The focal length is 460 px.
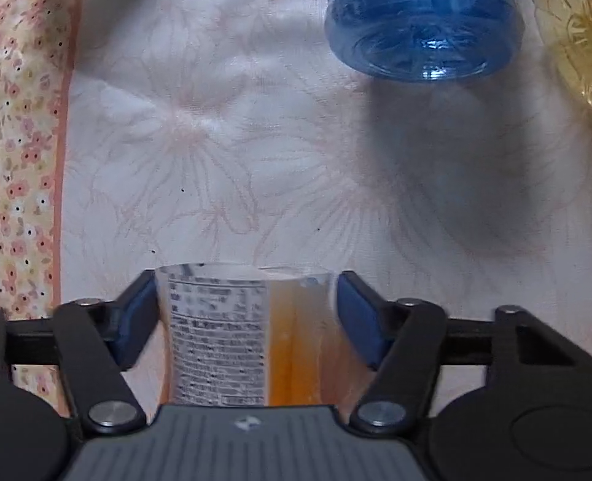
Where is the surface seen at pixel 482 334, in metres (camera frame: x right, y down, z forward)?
(0.039, 0.021, 0.090)

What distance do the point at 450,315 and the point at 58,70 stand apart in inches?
8.79

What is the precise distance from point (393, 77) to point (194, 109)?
0.09 metres

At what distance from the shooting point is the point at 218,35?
7.23 inches

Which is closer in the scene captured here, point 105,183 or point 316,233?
point 316,233

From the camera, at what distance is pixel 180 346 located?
120mm

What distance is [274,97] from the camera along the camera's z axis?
0.589ft

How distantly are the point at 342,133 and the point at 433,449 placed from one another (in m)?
0.14

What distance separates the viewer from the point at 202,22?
18.5 centimetres

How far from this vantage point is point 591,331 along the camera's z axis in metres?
0.15

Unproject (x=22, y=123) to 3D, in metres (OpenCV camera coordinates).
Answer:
(-0.151, -0.061, 0.215)

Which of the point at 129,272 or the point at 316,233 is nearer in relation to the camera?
the point at 316,233

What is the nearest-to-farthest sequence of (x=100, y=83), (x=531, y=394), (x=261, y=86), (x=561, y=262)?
(x=531, y=394)
(x=561, y=262)
(x=261, y=86)
(x=100, y=83)

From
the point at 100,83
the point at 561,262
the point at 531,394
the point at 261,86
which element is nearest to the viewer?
the point at 531,394

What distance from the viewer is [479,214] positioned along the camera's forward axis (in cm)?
16.3

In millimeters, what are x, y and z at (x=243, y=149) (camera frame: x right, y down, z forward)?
(-21, -37, 183)

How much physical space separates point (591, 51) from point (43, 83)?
0.836 feet

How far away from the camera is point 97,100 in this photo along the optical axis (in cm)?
20.1

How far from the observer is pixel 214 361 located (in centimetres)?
11.8

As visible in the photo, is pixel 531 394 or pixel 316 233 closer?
pixel 531 394

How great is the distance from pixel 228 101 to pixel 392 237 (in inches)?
3.44

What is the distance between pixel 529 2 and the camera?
0.495 ft

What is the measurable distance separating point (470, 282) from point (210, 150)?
0.385 feet
